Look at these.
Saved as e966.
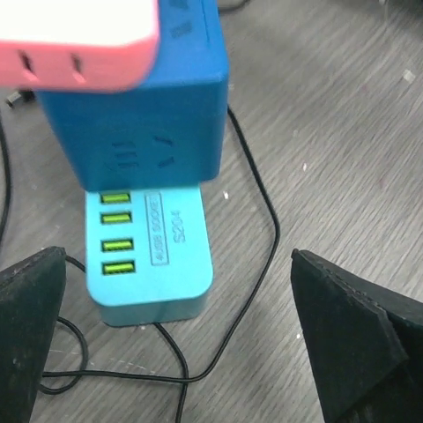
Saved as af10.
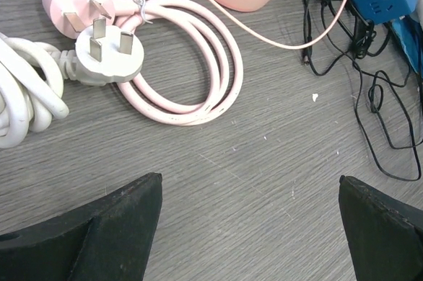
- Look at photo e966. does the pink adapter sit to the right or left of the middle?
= left
